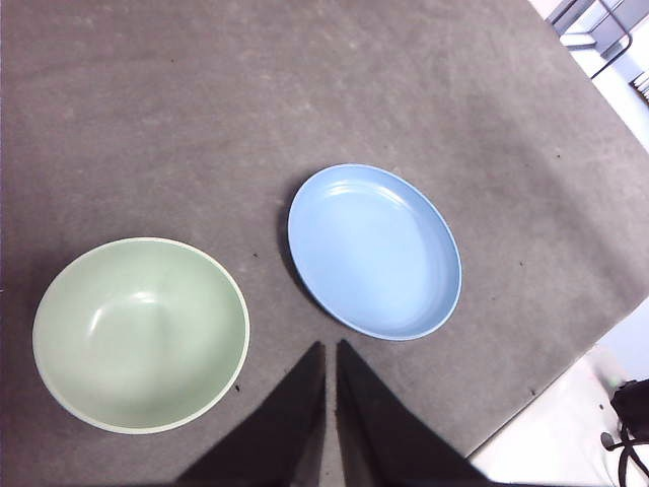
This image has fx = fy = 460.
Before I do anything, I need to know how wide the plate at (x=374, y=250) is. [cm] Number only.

20

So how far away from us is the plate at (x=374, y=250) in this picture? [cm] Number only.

49

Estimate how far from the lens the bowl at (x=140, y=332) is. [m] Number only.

0.36

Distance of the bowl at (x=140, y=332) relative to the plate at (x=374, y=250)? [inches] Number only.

10

